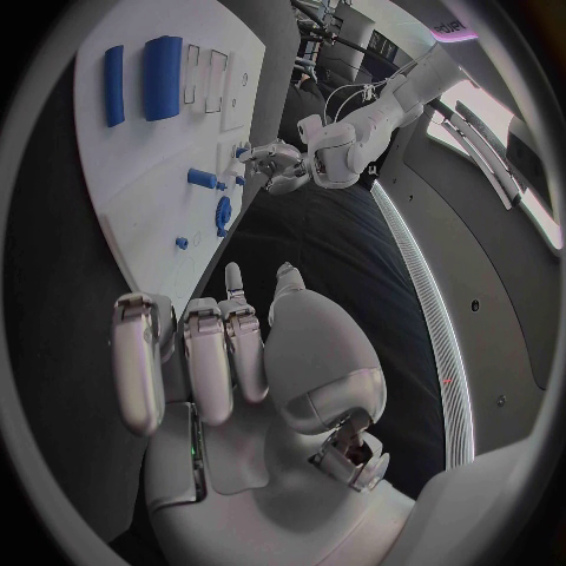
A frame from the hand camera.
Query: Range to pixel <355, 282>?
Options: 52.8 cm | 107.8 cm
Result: 107.8 cm
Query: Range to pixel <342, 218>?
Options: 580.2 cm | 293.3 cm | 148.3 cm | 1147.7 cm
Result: 148.3 cm
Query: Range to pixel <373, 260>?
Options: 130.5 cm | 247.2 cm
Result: 130.5 cm
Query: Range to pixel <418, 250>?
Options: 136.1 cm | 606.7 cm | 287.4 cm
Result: 136.1 cm
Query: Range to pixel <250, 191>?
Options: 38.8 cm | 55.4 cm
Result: 55.4 cm
